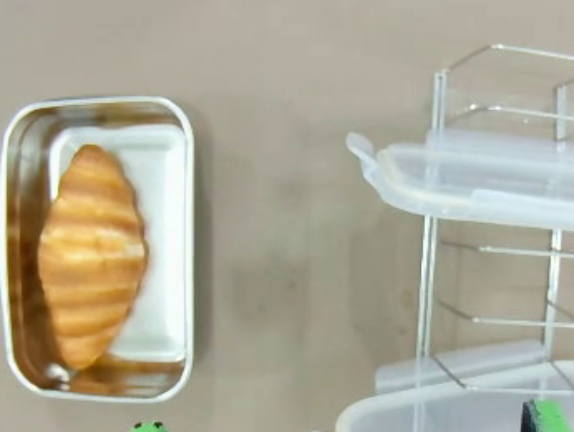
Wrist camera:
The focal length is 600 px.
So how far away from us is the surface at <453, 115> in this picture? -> 395 millimetres
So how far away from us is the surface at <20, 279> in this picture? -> 375 millimetres
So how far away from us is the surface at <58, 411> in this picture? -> 419 millimetres
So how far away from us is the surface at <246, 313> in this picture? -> 408 millimetres
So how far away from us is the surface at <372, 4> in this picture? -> 396 millimetres
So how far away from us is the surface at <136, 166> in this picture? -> 410 millimetres
